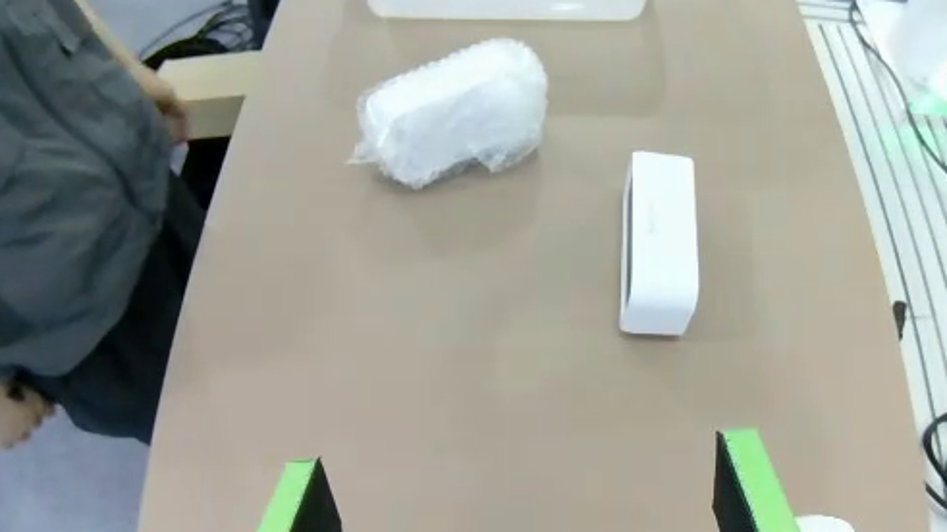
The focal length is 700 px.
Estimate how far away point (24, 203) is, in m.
0.495
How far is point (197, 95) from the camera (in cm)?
157.1
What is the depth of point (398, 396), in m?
0.506
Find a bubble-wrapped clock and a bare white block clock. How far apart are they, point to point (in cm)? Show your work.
Bubble-wrapped clock: pixel (452, 110), depth ≈ 54.8 cm
Bare white block clock: pixel (658, 243), depth ≈ 48.8 cm
Offset across the image ≈ 18.6 cm
Depth offset = 54.8 - 48.8 = 6.0 cm
Straight-line distance = √(offset across the image² + depth offset²) = √(18.6² + 6.0²) = 19.5 cm
